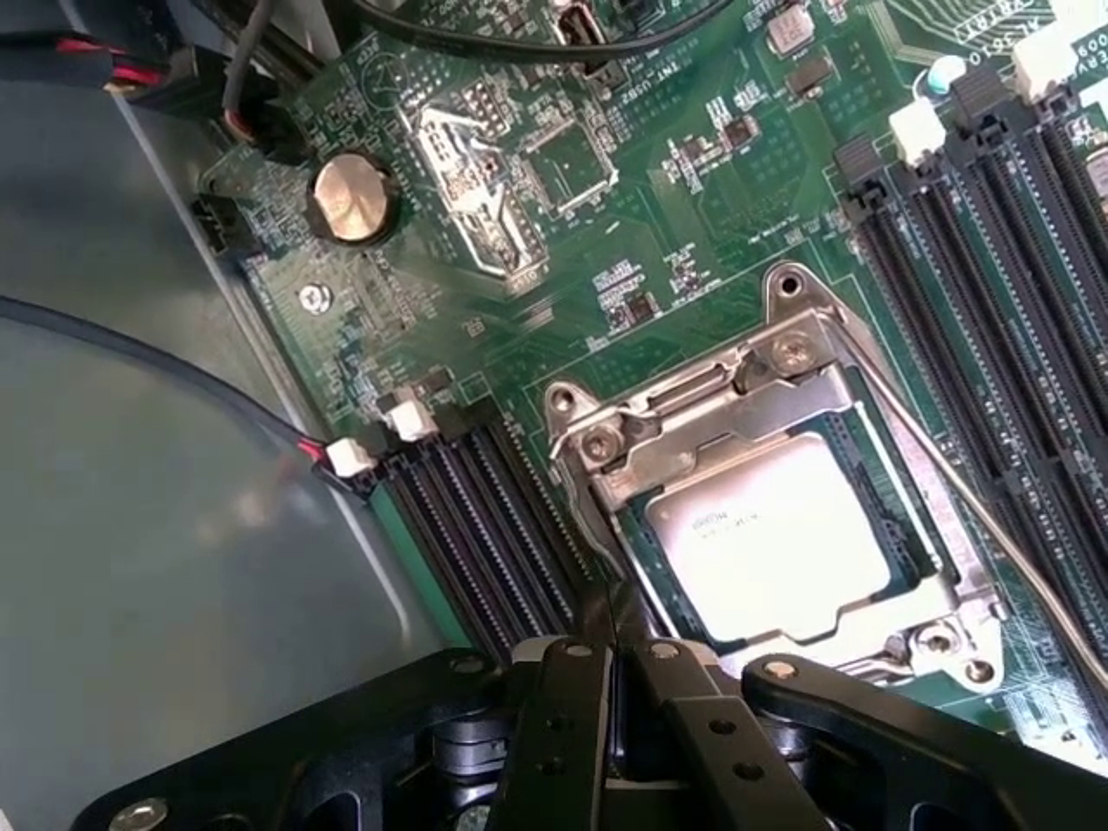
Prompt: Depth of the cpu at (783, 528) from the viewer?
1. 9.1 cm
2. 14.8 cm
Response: 2

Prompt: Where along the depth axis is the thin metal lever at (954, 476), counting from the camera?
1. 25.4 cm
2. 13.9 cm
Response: 2

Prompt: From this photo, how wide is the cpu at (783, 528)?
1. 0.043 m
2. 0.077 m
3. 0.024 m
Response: 1

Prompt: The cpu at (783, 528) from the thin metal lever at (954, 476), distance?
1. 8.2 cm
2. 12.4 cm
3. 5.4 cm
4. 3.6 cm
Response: 4

